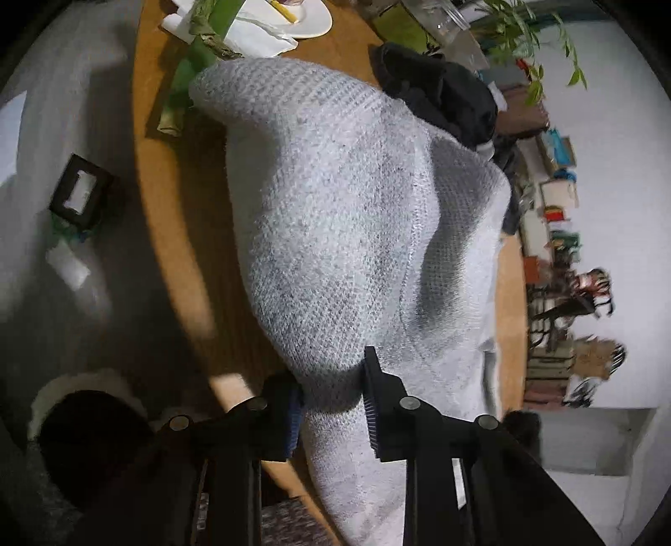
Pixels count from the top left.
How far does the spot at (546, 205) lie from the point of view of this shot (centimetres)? 156.3 centimetres
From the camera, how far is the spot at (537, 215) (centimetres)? 166.1 centimetres
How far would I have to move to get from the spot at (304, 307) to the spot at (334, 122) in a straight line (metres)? 0.080 metres
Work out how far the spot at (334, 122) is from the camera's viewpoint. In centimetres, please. 9.5 centimetres
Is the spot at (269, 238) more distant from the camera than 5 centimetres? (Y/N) Y
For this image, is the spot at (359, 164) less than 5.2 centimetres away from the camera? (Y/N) N
